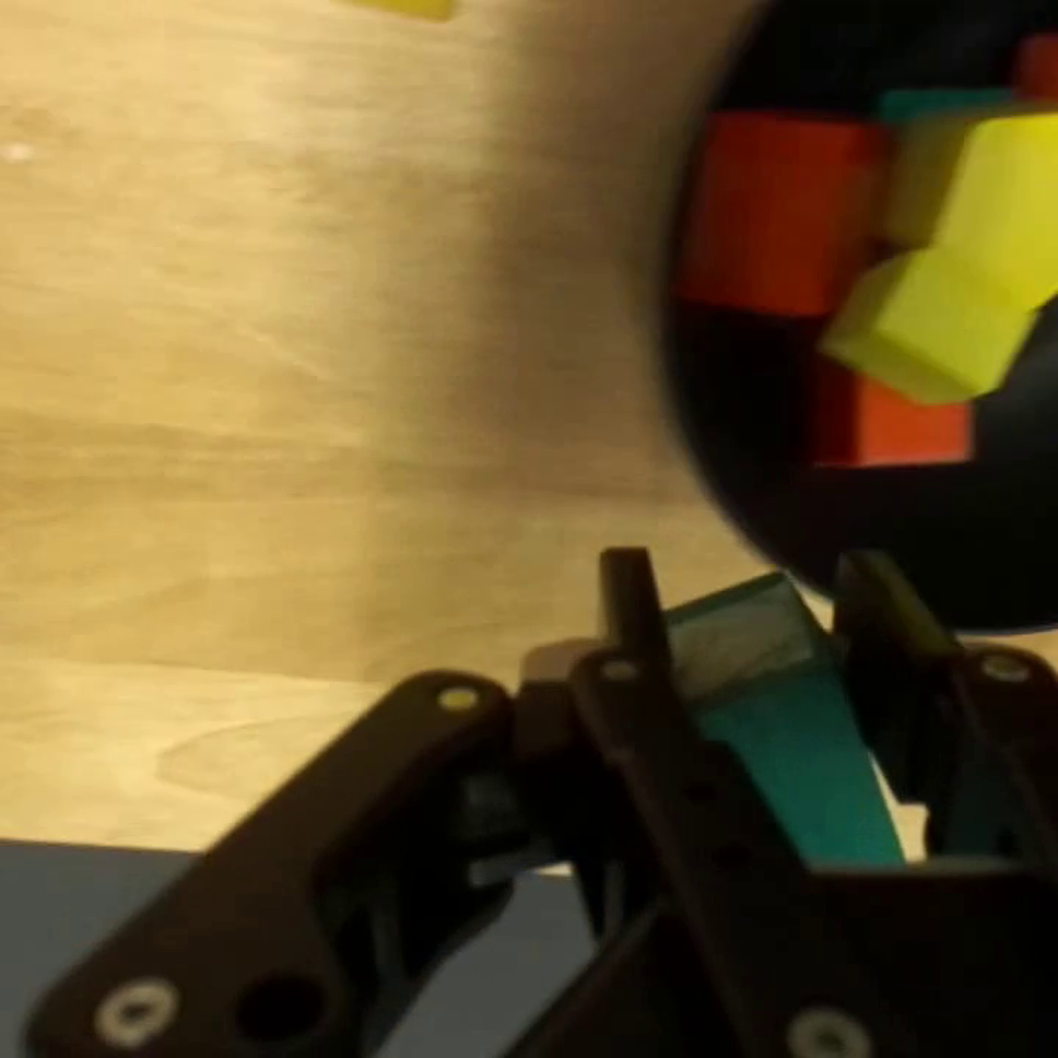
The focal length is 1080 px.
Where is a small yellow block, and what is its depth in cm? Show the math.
Position in the image: (926, 328)
Opposite edges: (857, 284), (1006, 371)
Span in the image = sqrt((1006 - 857)^2 + (371 - 284)^2) = 173 px
True span: about 3.5 cm
Distance = focal length * true span / span in the image = 1080 * 3.5 / 173 = 21.8 cm
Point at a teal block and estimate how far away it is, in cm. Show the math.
Position in the image: (907, 105)
Opposite edges: (877, 108), (1008, 103)
Span in the image = sqrt((1008 - 877)^2 + (108 - 103)^2) = 131 px
True span: about 2.7 cm
Distance = focal length * true span / span in the image = 1080 * 2.7 / 131 = 22.3 cm
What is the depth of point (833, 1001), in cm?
7.0
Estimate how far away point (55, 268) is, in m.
0.272
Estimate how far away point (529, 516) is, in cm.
31.0
